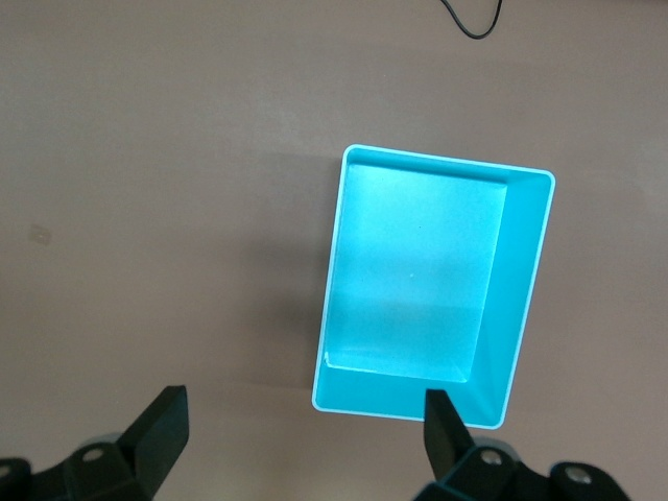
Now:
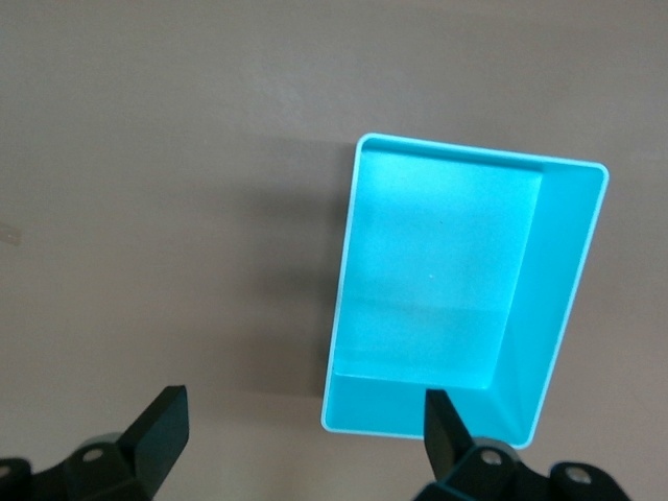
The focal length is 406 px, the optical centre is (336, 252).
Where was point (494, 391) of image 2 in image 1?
[472, 382]
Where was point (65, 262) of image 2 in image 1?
[87, 260]
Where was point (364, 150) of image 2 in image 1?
[351, 163]
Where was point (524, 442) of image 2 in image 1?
[496, 424]
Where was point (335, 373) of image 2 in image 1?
[325, 364]
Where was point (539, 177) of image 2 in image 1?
[504, 188]
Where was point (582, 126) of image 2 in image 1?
[539, 145]
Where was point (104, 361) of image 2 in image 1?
[116, 353]
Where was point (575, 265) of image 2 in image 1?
[533, 258]
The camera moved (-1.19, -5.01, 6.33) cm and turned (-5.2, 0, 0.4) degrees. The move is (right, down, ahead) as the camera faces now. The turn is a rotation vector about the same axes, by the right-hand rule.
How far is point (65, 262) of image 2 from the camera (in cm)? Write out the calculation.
Same point in image 1: (87, 260)
Lens distortion: small
With the camera's turn undone = (87, 260) rotated by (5.2, 0, -0.4) degrees = (86, 225)
Disparity in y = 225 - 262 = -37 px
Pixels from centre = 225 - 252 = -27 px
Depth = (focal length * move down - pixels from centre * move ahead) / disparity = (406 * (-5.01) - (-27) * 6.33) / (-37) = (-2034.06 - (-170.91)) / (-37) = -1863.15 / (-37) = 50.4 cm
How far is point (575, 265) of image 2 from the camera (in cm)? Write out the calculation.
Same point in image 1: (533, 258)
Lens distortion: small
With the camera's turn undone = (533, 258) rotated by (5.2, 0, -0.4) degrees = (533, 220)
Disparity in y = 220 - 265 = -45 px
Pixels from centre = 220 - 252 = -32 px
Depth = (focal length * move down - pixels from centre * move ahead) / disparity = (406 * (-5.01) - (-32) * 6.33) / (-45) = (-2034.06 - (-202.56)) / (-45) = -1831.5 / (-45) = 40.7 cm
